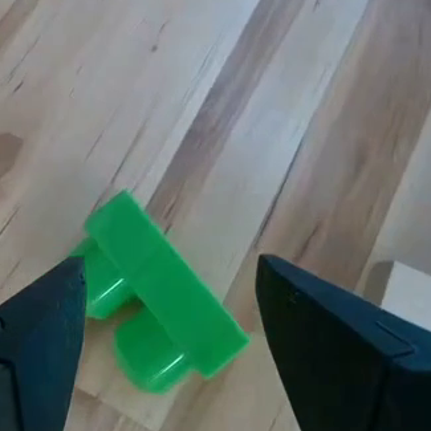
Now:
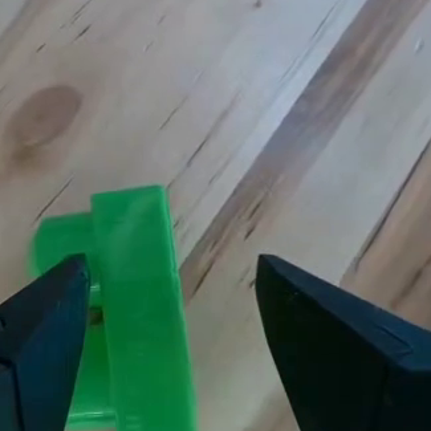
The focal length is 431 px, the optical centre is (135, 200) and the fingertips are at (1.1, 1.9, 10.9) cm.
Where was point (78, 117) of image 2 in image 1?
[21, 155]
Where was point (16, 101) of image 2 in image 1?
out of view
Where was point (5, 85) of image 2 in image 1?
out of view
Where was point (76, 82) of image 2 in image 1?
[15, 129]
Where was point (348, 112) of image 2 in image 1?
[235, 124]
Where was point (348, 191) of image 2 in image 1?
[242, 186]
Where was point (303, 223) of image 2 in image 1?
[209, 215]
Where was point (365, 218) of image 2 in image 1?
[259, 205]
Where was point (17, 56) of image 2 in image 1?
out of view
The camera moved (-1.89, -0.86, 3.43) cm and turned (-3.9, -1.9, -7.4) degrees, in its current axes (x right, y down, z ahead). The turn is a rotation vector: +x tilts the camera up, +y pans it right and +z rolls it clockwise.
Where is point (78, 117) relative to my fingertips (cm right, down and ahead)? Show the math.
In image 1: (21, 155)
Lens distortion: small
Without the rotation = (21, 155) rotated by (3.9, 1.9, 7.4) degrees = (44, 112)
Shift in x = 44 - 78 = -34 px
Pixels from centre = 44 - 135 = -91 px
Depth = (focal length * move right - pixels from centre * move ahead) / shift = (431 * (-1.89) - (-91) * 3.43) / (-34) = (-814.59 - (-312.13)) / (-34) = -502.46 / (-34) = 14.8 cm
Right of the camera = (x - centre x) * depth / focal length = (78 - 135) * 14.8 / 431 = -2.0 cm
Down from the camera = (y - centre y) * depth / focal length = (117 - 200) * 14.8 / 431 = -2.9 cm
From the fingertips = (right, down, depth) - fingertips = (-2.0, -2.9, 14.8) - (1.1, 1.9, 10.9) = (-3.1, -4.8, 3.9) cm
Between the fingers? no
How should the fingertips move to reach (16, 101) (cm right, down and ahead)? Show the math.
In image 1: out of view, so can't triangulate
Depth ~ 14.3 cm
Right of the camera = (x - centre x) * depth / focal length = (16 - 135) * 14.3 / 431 = -3.9 cm
Down from the camera = (y - centre y) * depth / focal length = (101 - 200) * 14.3 / 431 = -3.3 cm
From the fingertips = (right, down, depth) - fingertips = (-3.9, -3.3, 14.3) - (1.1, 1.9, 10.9) = (-5.0, -5.2, 3.4) cm
Between the fingers? no
